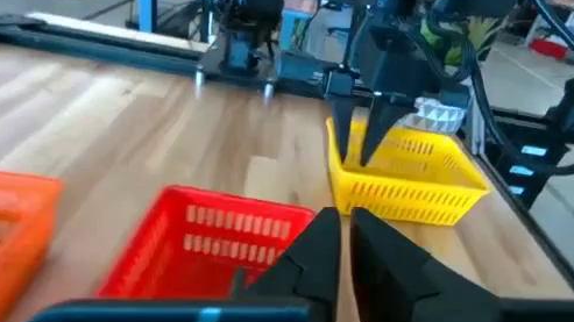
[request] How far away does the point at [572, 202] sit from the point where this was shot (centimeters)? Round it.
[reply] 208 cm
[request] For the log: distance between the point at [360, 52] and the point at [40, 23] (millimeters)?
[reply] 569 mm
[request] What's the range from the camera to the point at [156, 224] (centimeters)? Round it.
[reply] 26 cm
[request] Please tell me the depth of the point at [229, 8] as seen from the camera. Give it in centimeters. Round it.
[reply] 56 cm
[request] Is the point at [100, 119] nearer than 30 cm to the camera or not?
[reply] no
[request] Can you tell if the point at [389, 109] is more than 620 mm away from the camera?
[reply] no
